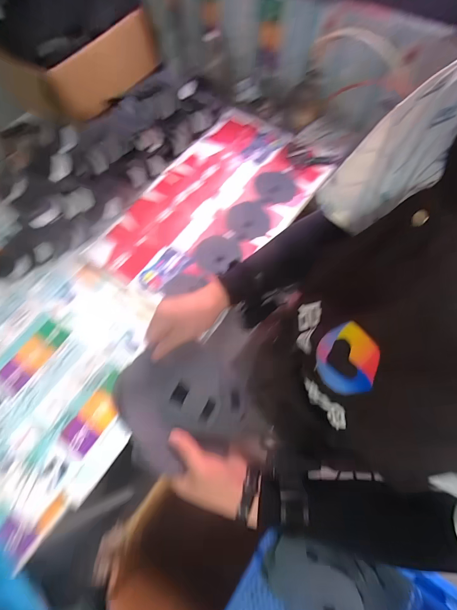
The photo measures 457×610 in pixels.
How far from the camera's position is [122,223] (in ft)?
3.461

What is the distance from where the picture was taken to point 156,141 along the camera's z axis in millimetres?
1060

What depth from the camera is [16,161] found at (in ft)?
3.837

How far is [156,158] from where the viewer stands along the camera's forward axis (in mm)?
1105

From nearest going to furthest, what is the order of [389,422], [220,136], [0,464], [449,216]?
[449,216], [389,422], [0,464], [220,136]

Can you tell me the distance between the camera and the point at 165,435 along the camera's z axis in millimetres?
446

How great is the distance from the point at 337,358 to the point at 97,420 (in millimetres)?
672

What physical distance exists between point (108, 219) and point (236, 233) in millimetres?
424

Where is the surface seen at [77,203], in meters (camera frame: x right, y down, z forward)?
(-0.456, -0.305, 0.937)

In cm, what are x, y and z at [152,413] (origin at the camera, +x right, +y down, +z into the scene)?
(-10.9, 15.7, 44.8)

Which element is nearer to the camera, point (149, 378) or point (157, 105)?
point (149, 378)

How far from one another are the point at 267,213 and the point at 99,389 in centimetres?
74.3

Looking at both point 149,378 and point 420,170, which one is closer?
point 420,170

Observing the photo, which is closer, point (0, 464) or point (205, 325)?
point (205, 325)

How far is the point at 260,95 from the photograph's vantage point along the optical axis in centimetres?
136.5

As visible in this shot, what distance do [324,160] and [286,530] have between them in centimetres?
113.6

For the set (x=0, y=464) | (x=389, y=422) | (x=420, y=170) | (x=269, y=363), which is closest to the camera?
(x=420, y=170)

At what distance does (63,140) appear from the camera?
3.045ft

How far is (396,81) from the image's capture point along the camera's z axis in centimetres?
96.5

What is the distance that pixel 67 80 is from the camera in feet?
3.938

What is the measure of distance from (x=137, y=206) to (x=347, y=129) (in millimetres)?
860

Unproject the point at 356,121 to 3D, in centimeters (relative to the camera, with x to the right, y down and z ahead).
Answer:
(48.7, -69.8, 118.6)

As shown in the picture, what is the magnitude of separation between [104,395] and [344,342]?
2.255ft
